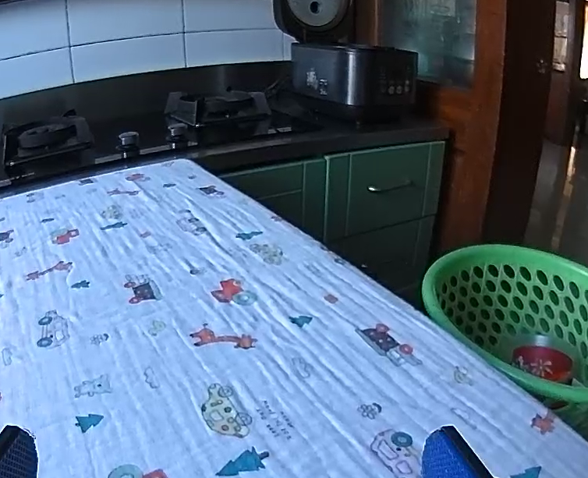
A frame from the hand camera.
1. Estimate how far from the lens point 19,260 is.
The camera is 46.7 cm from point 19,260.
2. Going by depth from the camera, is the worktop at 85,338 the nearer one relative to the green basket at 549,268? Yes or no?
yes
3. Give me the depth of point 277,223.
About 55.7 cm.
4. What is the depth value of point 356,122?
About 114.2 cm from the camera.
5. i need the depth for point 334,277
Point 334,277 sits about 44.5 cm away.
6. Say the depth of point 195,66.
Roughly 132.9 cm.
